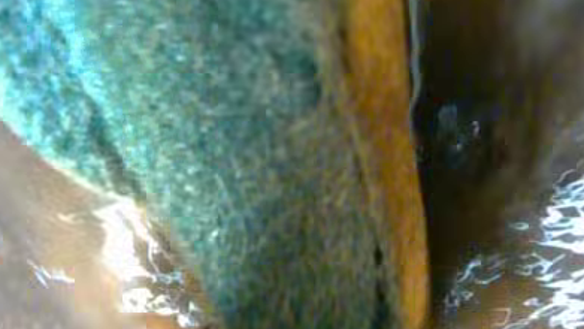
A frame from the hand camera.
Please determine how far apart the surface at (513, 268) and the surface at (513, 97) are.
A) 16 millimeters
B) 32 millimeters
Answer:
B
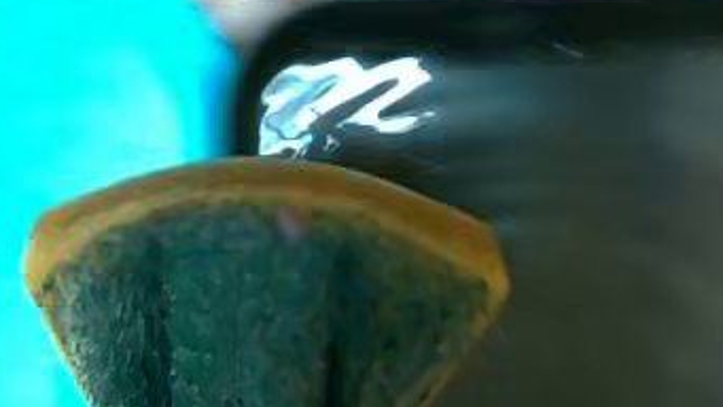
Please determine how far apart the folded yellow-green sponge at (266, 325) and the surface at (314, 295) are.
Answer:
6 millimeters
